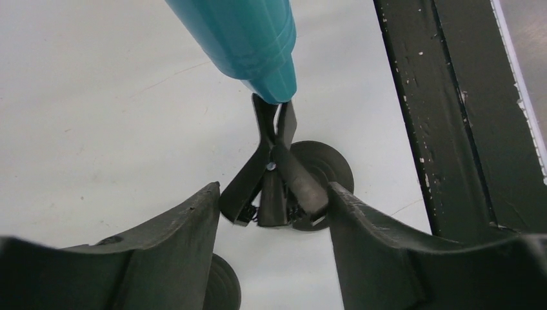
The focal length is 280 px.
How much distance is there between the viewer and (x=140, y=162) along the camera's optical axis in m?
0.389

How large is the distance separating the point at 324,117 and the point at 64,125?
386 mm

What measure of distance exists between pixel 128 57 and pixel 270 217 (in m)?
0.392

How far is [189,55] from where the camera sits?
0.389m

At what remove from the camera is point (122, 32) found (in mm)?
411

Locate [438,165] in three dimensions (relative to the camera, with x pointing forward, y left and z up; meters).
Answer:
(0.320, -0.190, -0.012)

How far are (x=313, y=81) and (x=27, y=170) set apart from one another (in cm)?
45.0

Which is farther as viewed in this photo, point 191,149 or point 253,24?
point 191,149

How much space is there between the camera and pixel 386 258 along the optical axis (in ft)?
0.220

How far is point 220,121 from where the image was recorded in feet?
1.224

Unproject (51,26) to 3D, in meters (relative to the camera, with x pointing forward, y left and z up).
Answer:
(0.435, 0.355, 0.204)

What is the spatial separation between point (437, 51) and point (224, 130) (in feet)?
0.920

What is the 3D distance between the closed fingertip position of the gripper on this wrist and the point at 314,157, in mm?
194

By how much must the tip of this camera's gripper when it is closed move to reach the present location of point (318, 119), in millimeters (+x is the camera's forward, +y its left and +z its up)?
(201, -56, 65)

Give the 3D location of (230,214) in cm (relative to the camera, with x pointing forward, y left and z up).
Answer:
(12.8, 2.1, -2.7)

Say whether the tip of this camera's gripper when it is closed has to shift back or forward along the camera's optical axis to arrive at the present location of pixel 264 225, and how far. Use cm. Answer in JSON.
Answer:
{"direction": "back", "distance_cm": 2.1}

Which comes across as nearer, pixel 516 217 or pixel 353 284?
pixel 353 284

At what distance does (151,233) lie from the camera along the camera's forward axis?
0.080m

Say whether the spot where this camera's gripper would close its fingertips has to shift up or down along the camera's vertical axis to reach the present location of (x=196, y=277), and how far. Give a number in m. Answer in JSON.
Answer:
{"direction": "down", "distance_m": 0.025}

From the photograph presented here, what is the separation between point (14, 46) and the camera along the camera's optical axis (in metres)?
0.444

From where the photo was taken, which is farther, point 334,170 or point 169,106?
point 169,106

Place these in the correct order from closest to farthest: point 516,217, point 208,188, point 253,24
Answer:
point 253,24 → point 208,188 → point 516,217

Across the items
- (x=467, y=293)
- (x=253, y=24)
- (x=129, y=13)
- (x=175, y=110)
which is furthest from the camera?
(x=129, y=13)

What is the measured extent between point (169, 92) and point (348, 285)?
14.31 inches

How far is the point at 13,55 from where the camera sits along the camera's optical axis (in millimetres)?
443

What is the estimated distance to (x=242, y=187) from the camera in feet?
0.427

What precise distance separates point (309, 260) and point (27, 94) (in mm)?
495
